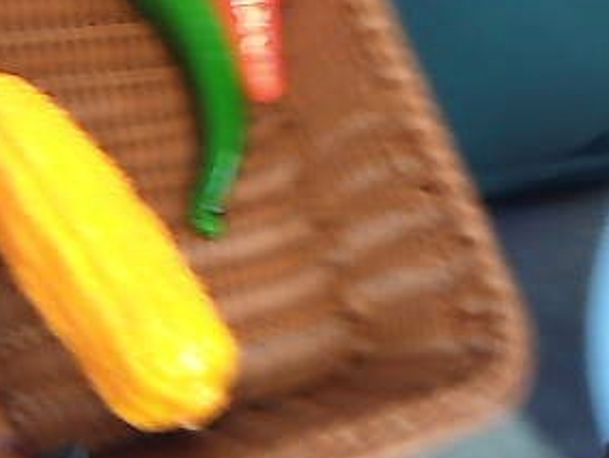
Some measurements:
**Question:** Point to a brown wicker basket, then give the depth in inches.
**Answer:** [409, 256], 14.1 inches

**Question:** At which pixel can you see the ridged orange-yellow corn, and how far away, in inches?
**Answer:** [87, 248], 11.7 inches

